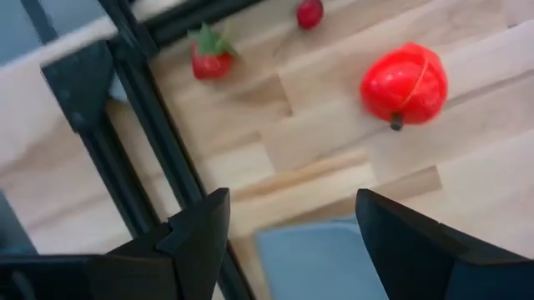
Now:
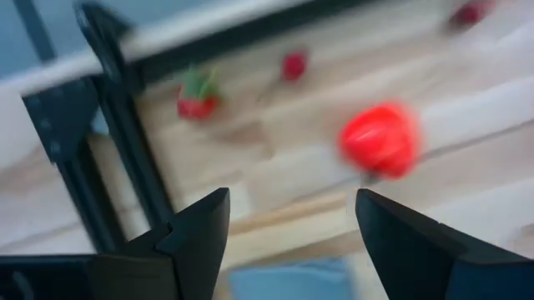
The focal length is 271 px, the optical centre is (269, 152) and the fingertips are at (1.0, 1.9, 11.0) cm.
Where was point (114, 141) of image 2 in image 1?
[133, 107]
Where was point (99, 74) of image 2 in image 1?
[115, 37]
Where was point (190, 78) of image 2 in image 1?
[204, 35]
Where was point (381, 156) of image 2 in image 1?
[406, 101]
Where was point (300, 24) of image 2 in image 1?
out of view
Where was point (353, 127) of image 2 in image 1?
[374, 74]
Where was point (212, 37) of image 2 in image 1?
out of view
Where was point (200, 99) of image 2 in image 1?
[215, 57]
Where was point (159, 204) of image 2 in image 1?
[182, 169]
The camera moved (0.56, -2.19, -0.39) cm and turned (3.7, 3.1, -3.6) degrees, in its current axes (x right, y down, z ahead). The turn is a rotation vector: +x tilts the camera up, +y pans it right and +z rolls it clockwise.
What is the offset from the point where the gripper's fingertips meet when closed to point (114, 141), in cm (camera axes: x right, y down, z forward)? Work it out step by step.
Same point in image 1: (133, 107)
Lens distortion: small
Corrected for the turn = (133, 107) rotated by (-3.7, -3.1, 3.6) degrees = (118, 115)
Disparity in y = 115 - 141 = -26 px
Pixels from centre = 115 - 152 = -37 px
Depth = (focal length · move down - pixels from centre · move ahead) / disparity = (271 · (-2.19) - (-37) · (-0.39)) / (-26) = (-593.49 - 14.43) / (-26) = -607.92 / (-26) = 23.4 cm
Right of the camera = (x - centre x) · depth / focal length = (114 - 269) · 23.4 / 271 = -13.4 cm
Down from the camera = (y - centre y) · depth / focal length = (141 - 152) · 23.4 / 271 = -0.9 cm
Offset = (right, down, depth) - fingertips = (-13.4, -0.9, 23.4) - (1.0, 1.9, 11.0) = (-14.4, -2.8, 12.4) cm
Would the fingertips close on that exact spot? no
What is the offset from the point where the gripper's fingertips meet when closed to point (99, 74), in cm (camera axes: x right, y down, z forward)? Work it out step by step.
Same point in image 1: (115, 37)
Lens distortion: small
Corrected for the turn = (115, 37) rotated by (-3.7, -3.1, 3.6) degrees = (107, 44)
Disparity in y = 44 - 74 = -30 px
Pixels from centre = 44 - 152 = -108 px
Depth = (focal length · move down - pixels from centre · move ahead) / disparity = (271 · (-2.19) - (-108) · (-0.39)) / (-30) = (-593.49 - 42.12) / (-30) = -635.61 / (-30) = 21.2 cm
Right of the camera = (x - centre x) · depth / focal length = (99 - 269) · 21.2 / 271 = -13.3 cm
Down from the camera = (y - centre y) · depth / focal length = (74 - 152) · 21.2 / 271 = -6.1 cm
Offset = (right, down, depth) - fingertips = (-13.3, -6.1, 21.2) - (1.0, 1.9, 11.0) = (-14.3, -8.0, 10.2) cm
Would the fingertips close on that exact spot? no
